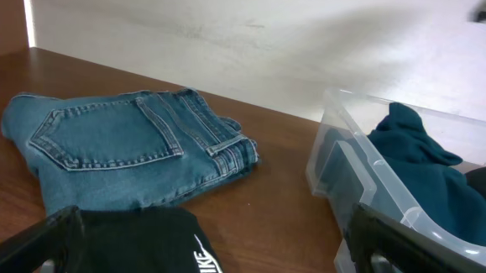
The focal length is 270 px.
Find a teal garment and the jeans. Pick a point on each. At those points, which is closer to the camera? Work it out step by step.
Teal garment: at (453, 204), depth ≈ 26.9 cm
Jeans: at (128, 151), depth ≈ 31.1 cm
Compare the depths: 26.9 < 31.1
Closer: teal garment
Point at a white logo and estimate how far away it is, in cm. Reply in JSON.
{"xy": [201, 257], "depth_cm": 23.0}
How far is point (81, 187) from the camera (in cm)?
25.7
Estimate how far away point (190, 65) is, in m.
0.626
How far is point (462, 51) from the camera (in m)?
0.509
